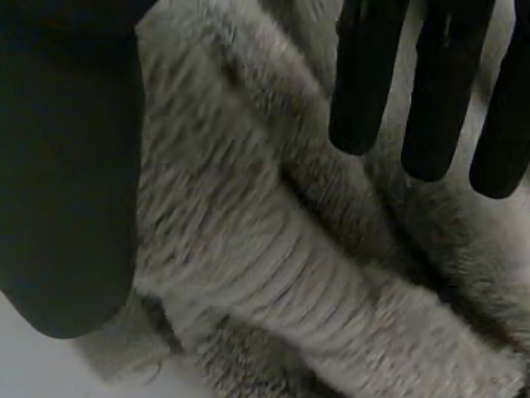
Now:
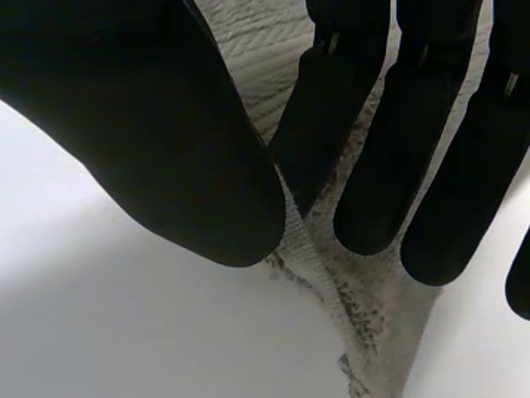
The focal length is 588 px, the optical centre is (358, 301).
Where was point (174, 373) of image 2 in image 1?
out of view
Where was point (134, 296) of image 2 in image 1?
out of view
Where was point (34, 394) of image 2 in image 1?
out of view
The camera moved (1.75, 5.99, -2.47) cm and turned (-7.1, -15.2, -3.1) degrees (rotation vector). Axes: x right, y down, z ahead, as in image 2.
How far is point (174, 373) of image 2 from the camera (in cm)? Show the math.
In image 1: out of view, so can't triangulate
Depth by eye ≈ 15.4 cm
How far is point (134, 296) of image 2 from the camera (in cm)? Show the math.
In image 1: out of view, so can't triangulate
Depth by eye ≈ 15.4 cm
